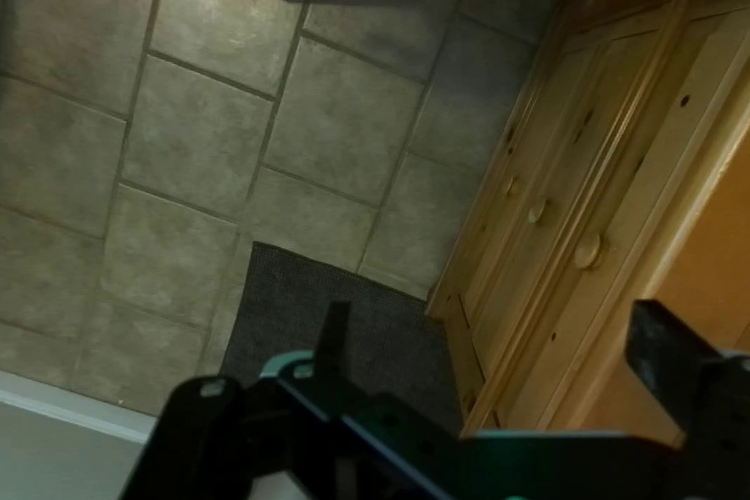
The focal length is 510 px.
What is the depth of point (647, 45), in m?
0.642
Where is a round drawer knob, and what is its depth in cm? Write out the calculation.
Pixel: (587, 251)
Opposite edges: (582, 269), (593, 233)
Size in pixels = √((593 − 582)² + (269 − 233)²) = 38 px
Real size ≈ 4.1 cm
Depth = focal length × real size ÷ size in pixels = 510 × 4.1 ÷ 38 = 55.0 cm
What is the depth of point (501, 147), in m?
1.113
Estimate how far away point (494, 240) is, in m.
0.978
